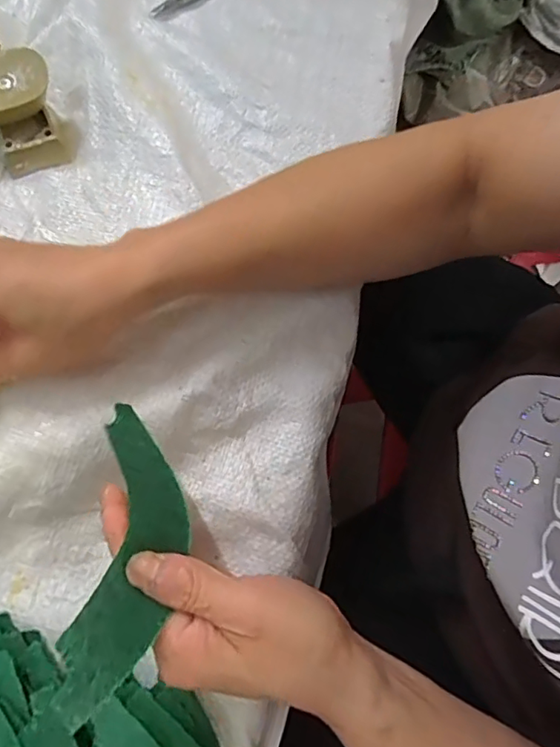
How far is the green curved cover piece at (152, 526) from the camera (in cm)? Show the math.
Endpoints: (144, 425), (71, 732)
Real span ≈ 13.9 cm
Apparent span = √((144 - 71)² + (732 - 425)²) = 316 px
Focal length ≈ 540 px
Depth = focal length × real span / apparent span = 540 × 13.9 / 316 = 23.8 cm
